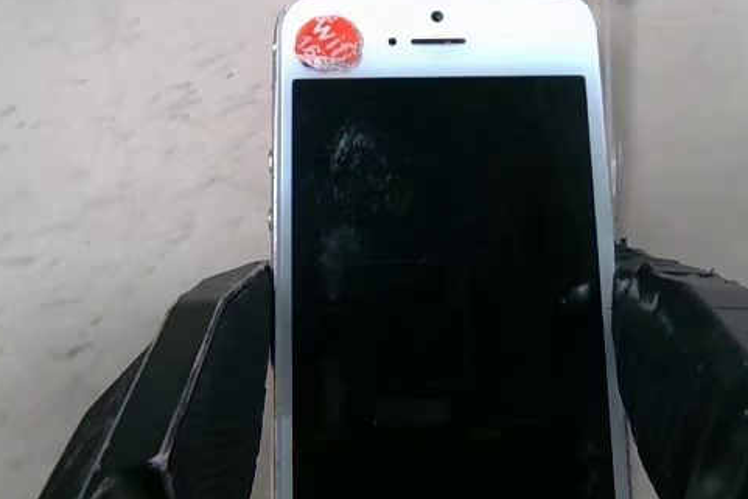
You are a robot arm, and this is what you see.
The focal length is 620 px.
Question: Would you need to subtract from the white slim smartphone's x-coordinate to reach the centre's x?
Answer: yes

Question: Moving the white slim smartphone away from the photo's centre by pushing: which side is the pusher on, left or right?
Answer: left

